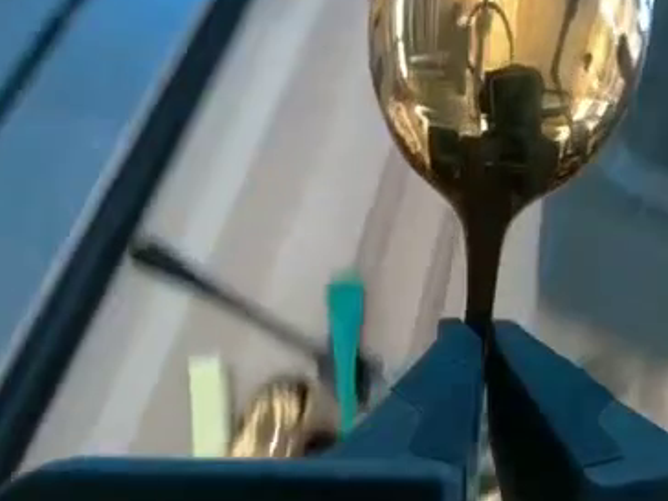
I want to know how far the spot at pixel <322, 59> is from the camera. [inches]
16.9 inches

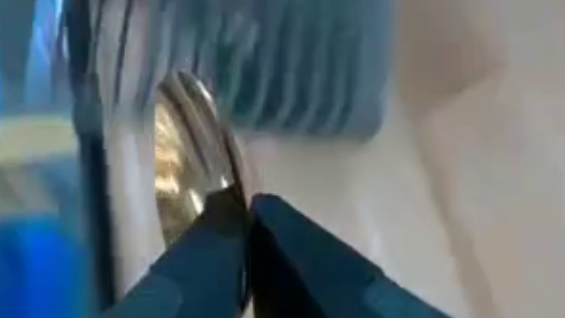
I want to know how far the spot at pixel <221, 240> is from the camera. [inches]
3.3 inches

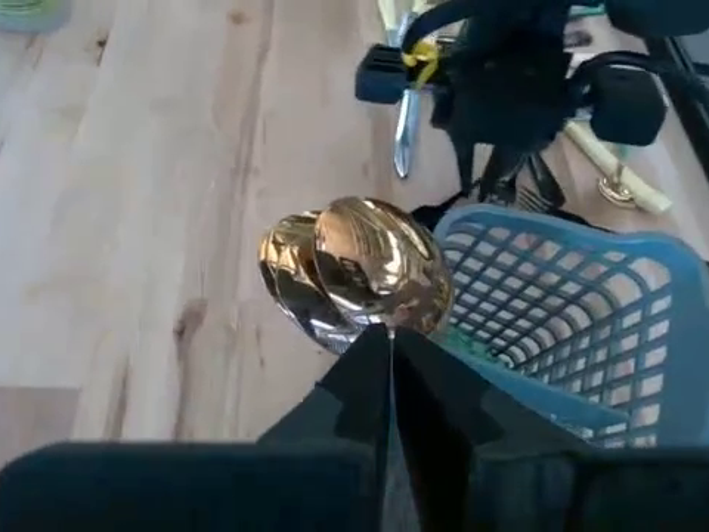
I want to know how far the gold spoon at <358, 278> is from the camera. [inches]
5.5 inches

